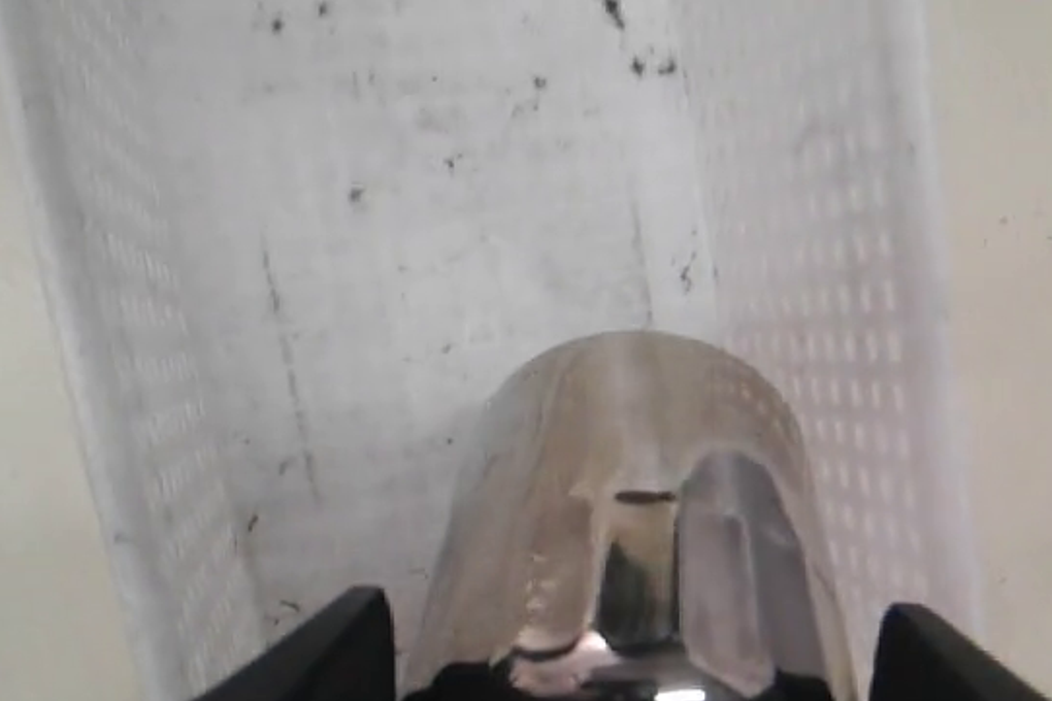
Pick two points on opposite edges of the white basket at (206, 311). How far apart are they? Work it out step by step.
Real size: about 23.2 cm
Opposite edges: (66, 356), (940, 311)
Size in pixels = sqrt((940 - 66)^2 + (356 - 311)^2) = 875 px
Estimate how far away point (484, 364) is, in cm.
24.4
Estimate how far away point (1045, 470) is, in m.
0.305
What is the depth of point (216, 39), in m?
0.218
